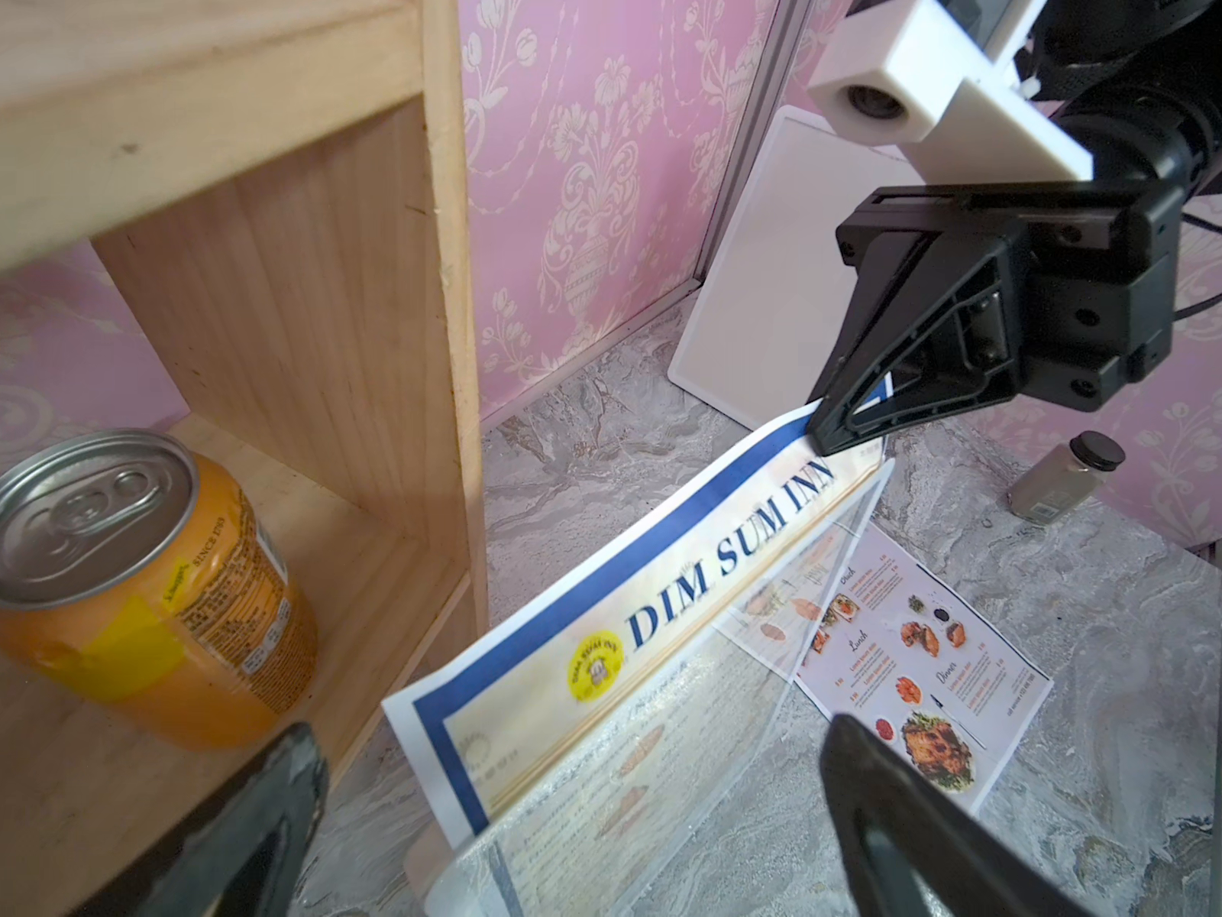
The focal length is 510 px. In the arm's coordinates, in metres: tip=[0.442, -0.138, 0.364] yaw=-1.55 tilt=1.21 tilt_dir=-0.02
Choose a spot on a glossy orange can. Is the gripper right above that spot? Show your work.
Glossy orange can: pixel (147, 571)
Going straight down, the gripper lands at: (552, 808)
Error right in the picture ≈ -0.107 m
Error up in the picture ≈ 0.041 m
Picture right, in the arm's axes = (cos(yaw), sin(yaw)) = (cos(-1.55), sin(-1.55)) = (0.021, -1.000)
Picture up, in the arm's axes = (-sin(yaw), cos(yaw)) = (1.000, 0.021)
Move = error right · picture right + error up · picture up = -0.107 · (0.021, -1.000) + 0.041 · (1.000, 0.021) = (0.039, 0.108) m
New position = tip + move = (0.442, -0.138) + (0.039, 0.108) = (0.481, -0.030) m
Distance to move = √(0.039² + 0.108²) = 0.115 m
Lined up (within 0.02 m)? 0.115 ≥ 0.02, so no
